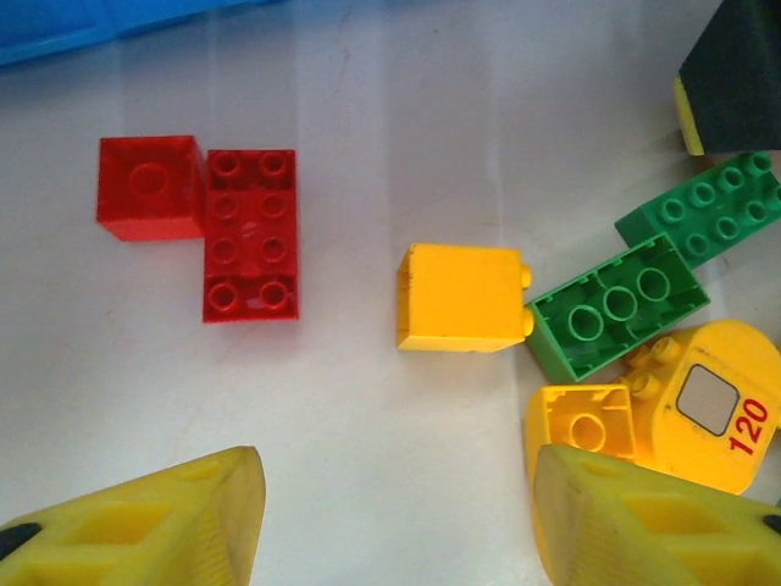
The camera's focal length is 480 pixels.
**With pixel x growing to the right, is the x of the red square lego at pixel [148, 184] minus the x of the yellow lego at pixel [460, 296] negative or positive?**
Negative.

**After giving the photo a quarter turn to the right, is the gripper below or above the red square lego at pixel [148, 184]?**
Below.

